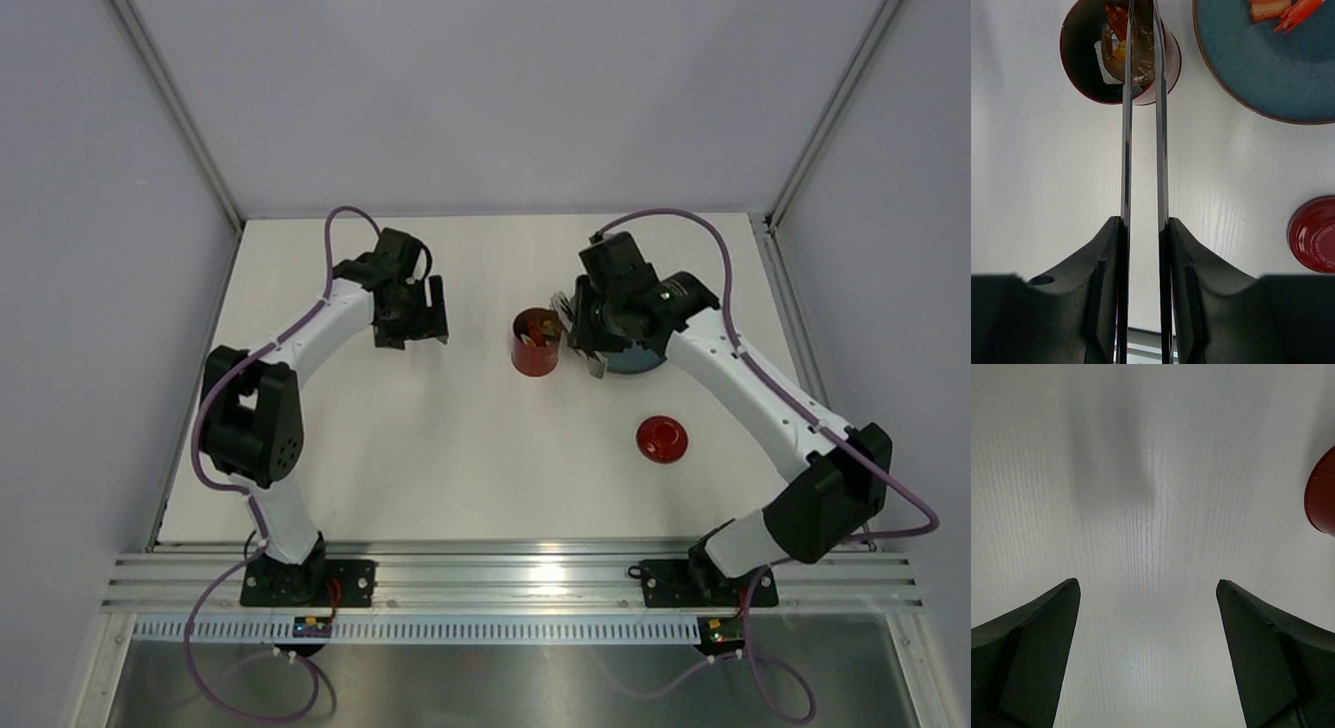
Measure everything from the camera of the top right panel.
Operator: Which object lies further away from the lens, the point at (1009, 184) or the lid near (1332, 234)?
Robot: point at (1009, 184)
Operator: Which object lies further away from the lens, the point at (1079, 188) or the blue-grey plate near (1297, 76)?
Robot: point at (1079, 188)
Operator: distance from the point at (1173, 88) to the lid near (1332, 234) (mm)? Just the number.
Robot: 218
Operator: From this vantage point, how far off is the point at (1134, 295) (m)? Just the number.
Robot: 0.39
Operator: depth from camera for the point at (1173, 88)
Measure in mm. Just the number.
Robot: 315
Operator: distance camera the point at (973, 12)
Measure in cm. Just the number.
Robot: 34
